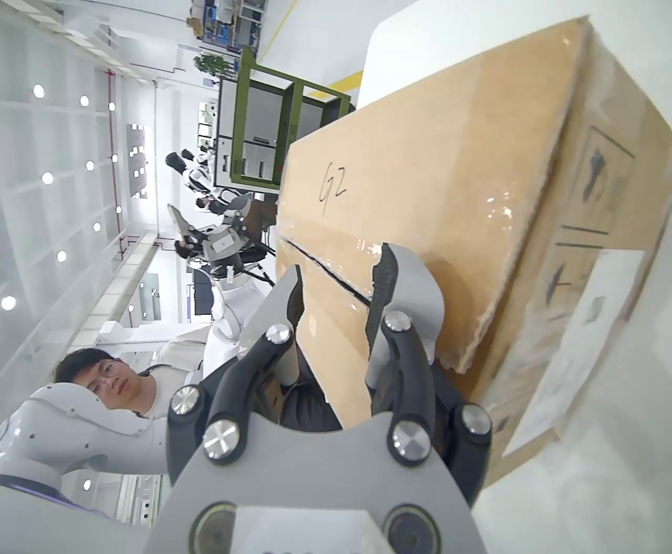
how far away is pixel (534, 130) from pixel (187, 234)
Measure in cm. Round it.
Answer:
46 cm
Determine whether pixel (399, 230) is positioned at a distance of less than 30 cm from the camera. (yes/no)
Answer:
yes
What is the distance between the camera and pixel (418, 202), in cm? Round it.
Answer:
13 cm
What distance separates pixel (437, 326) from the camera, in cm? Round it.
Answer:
9 cm
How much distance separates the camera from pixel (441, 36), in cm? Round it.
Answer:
28 cm
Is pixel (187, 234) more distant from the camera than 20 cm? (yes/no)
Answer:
yes
